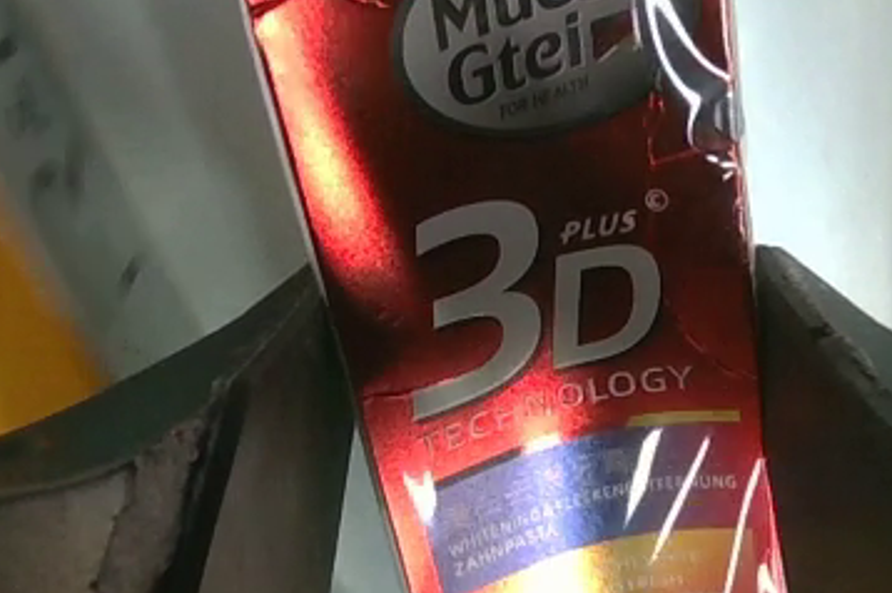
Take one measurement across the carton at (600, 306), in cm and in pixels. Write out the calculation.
True size ~ 5.2 cm
Edges: (338, 333), (750, 292)
Size in pixels = sqrt((750 - 338)**2 + (333 - 292)**2) = 414 px
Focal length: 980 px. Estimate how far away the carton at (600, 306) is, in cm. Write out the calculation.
Distance = focal length * true size / size in pixels = 980 * 5.2 / 414 = 12.3 cm
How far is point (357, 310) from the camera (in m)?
0.122
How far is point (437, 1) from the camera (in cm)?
11.0
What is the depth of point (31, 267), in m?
0.117
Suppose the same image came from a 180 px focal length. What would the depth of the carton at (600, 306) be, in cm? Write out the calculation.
Distance = focal length * true size / size in pixels = 180 * 5.2 / 414 = 2.3 cm
